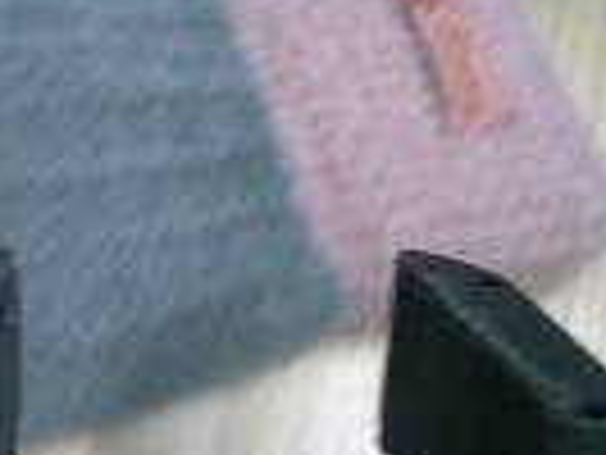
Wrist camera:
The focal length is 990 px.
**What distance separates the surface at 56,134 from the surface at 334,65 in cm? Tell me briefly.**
approx 4.7 centimeters

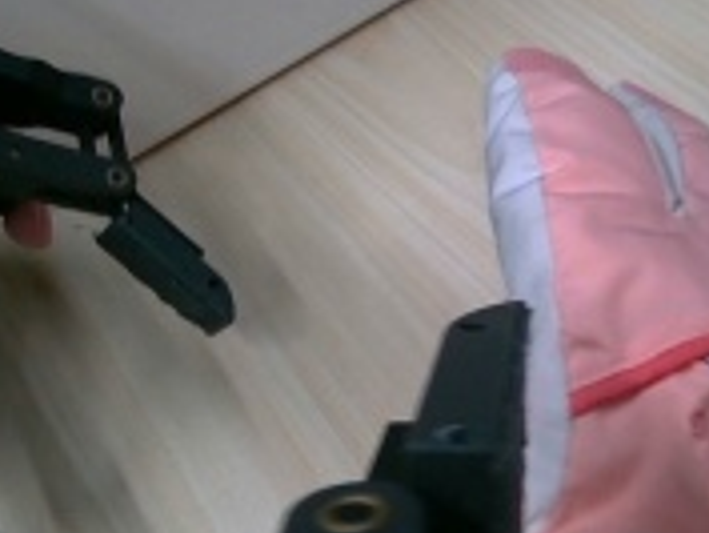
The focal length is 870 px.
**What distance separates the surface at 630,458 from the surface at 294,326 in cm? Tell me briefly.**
approx 16.3 centimeters

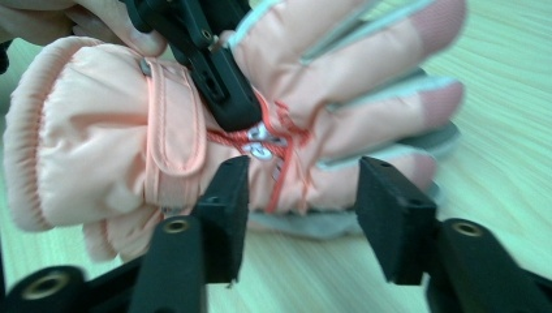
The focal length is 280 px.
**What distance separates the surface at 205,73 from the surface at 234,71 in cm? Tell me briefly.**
approx 1.4 centimeters

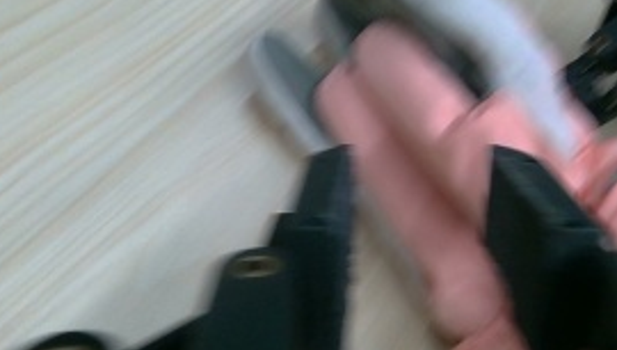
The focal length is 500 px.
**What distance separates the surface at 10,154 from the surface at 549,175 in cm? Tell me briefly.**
approx 19.3 centimeters

